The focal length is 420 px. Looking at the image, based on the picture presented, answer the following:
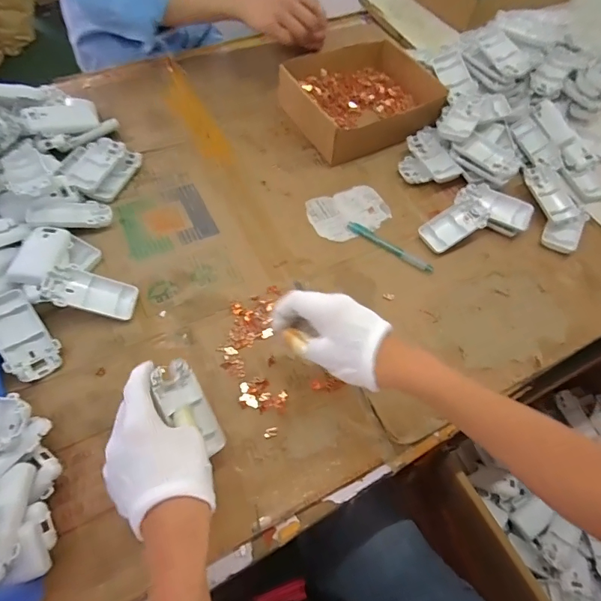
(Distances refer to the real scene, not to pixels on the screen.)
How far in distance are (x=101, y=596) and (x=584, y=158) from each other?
81.5cm

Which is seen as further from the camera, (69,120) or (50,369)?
(69,120)

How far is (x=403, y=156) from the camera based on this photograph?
0.642 metres

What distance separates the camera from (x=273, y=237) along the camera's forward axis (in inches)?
22.25

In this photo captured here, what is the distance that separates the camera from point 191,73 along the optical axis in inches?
29.43

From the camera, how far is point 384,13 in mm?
848

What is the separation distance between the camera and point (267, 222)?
577 mm

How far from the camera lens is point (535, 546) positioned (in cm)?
65.6

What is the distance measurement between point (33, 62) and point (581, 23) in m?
2.021

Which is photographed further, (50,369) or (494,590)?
(494,590)

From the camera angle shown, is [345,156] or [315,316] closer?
[315,316]

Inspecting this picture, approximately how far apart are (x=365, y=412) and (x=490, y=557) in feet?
0.895

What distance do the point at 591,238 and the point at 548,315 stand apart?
15.0 cm

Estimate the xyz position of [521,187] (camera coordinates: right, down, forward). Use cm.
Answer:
(33.1, -16.9, 63.4)

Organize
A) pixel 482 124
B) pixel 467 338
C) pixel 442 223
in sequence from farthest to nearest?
1. pixel 482 124
2. pixel 442 223
3. pixel 467 338

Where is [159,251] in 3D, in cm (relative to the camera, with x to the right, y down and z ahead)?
(-18.1, -6.3, 54.4)

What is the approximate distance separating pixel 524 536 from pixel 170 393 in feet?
2.010

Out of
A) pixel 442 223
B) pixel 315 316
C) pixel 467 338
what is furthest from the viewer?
pixel 442 223

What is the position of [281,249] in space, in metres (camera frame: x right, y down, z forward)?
(-0.025, -0.067, 0.557)

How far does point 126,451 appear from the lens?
1.071 ft

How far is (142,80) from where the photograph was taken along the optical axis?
2.313 feet

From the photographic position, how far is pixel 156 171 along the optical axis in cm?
61.0

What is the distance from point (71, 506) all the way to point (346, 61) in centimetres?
72.2
